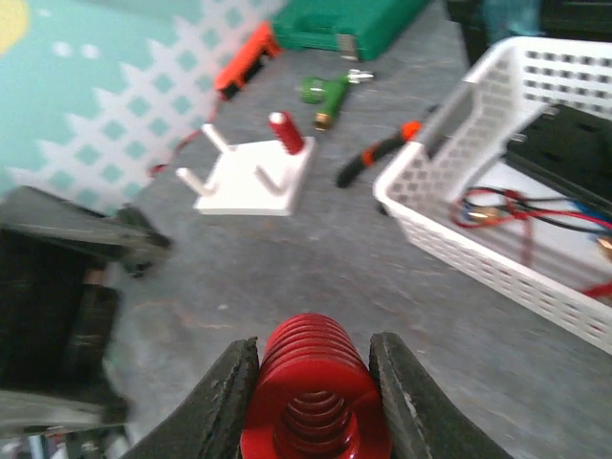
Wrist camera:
- what depth is the spot at 313,152 at
(Unit: mm) Digits only.
= 498
- Work out how far the spot at 235,65 is from the camera's viewpoint. (Unit: mm) Digits only.
= 700
- Does the spot at 67,339 appear closer to the camera than the spot at 325,233 in this picture? Return a boolean.
= True
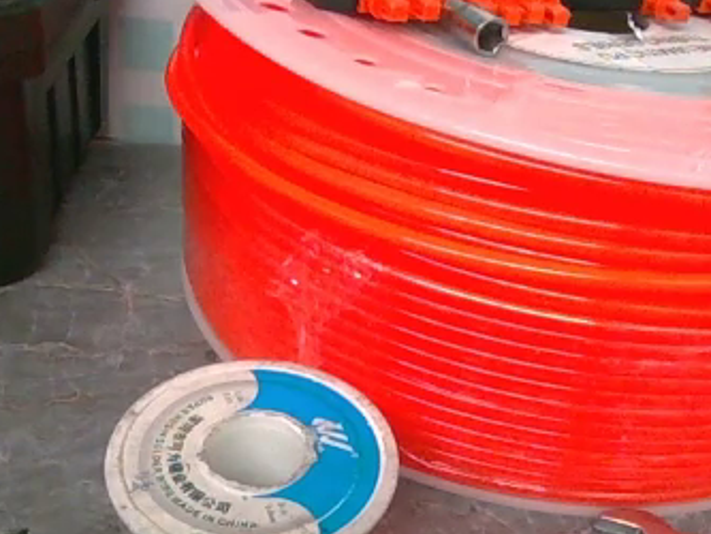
- what depth is the spot at 620,65 at
(Unit: mm) Digits only.
= 266
- Work out how far the spot at 342,16 is from the camera's viewpoint. (Unit: mm) Digits only.
= 270
- Does the spot at 511,349 appear closer to the camera than the spot at 432,477 in this picture? Return a boolean.
= True
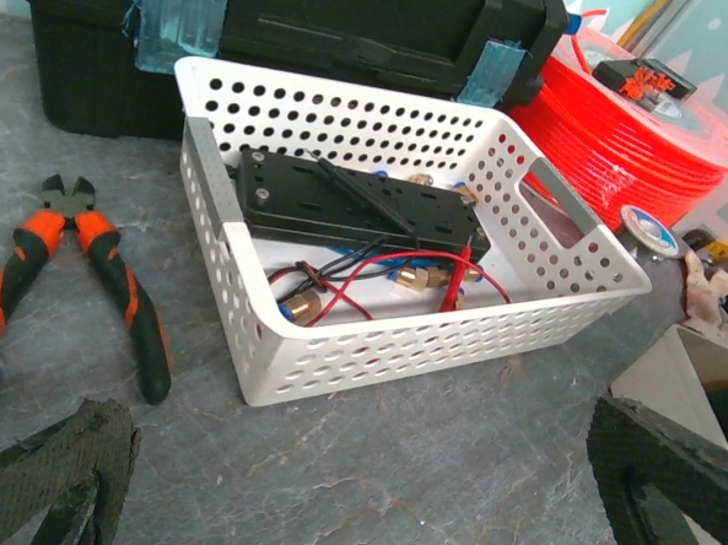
- what depth is the white basket at 394,340 at
(Unit: mm) Digits only.
= 243
- Work out how far the spot at 201,167 is from the camera's viewpoint. (Unit: mm) Digits only.
= 241
- Does the spot at 0,173 appear closer to the camera than the spot at 138,317 in this picture? Return a boolean.
= False
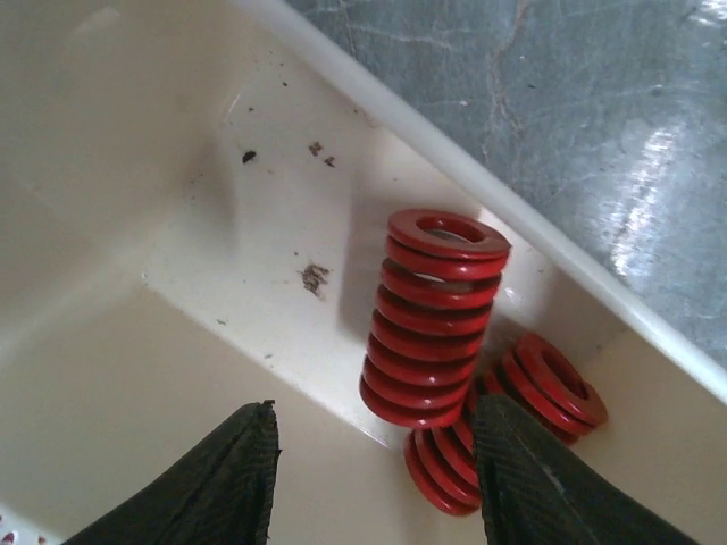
- what depth is the small white tray at 136,136 at
(Unit: mm) Digits only.
= 95
- Work out how far the spot at 353,219 is from the camera's viewpoint. (Unit: mm) Digits only.
= 125
- Does the spot at 159,319 appear closer to the camera than the large red spring at 437,318 in this picture? Return a boolean.
= False
